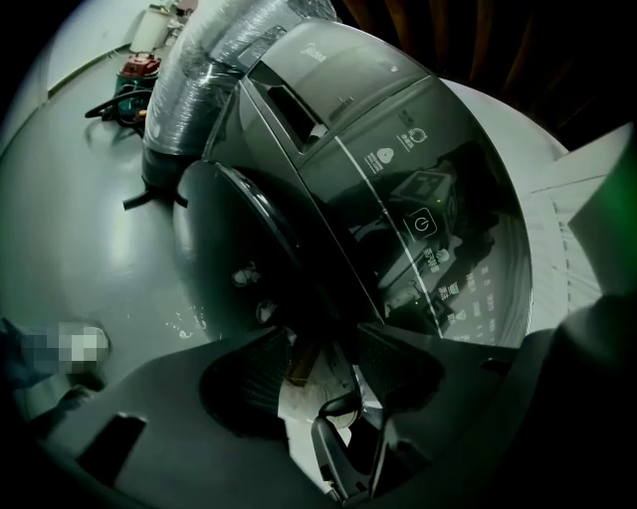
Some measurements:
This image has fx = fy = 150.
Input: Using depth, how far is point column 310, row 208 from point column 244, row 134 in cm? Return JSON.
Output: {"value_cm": 12.6}
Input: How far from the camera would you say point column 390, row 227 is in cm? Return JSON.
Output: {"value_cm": 9.5}
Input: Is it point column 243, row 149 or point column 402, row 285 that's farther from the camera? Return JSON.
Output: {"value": "point column 243, row 149"}
